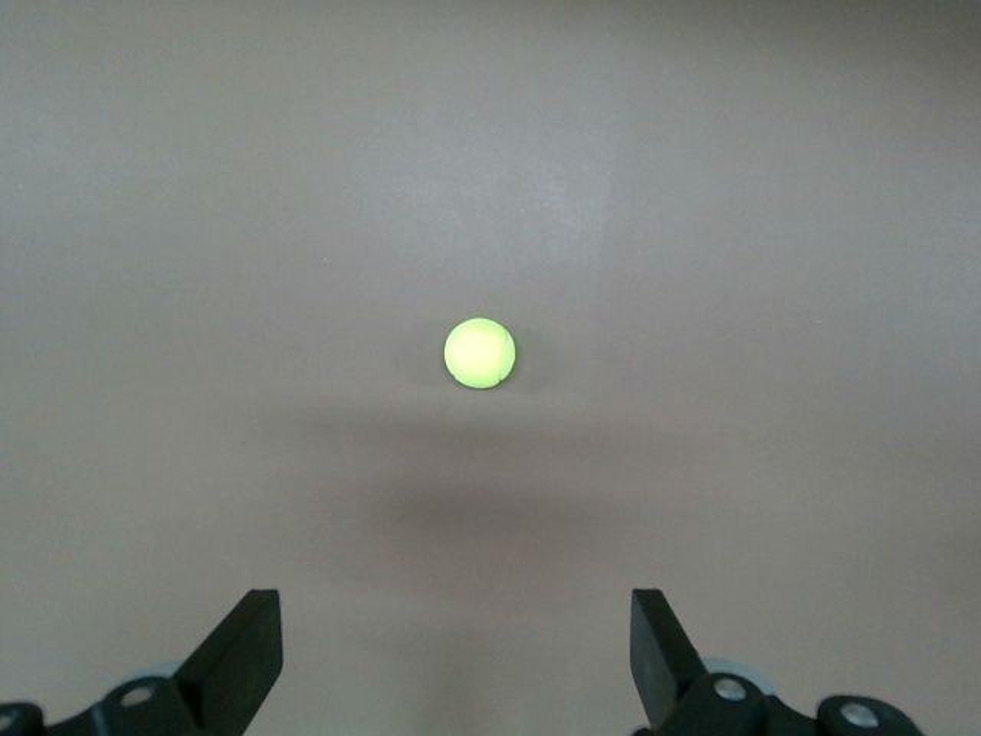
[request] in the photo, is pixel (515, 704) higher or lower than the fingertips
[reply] lower
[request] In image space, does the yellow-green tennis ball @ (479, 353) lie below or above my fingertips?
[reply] above
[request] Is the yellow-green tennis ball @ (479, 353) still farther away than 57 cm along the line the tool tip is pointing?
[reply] no
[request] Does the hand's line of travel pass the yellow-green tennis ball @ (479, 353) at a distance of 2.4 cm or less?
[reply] no
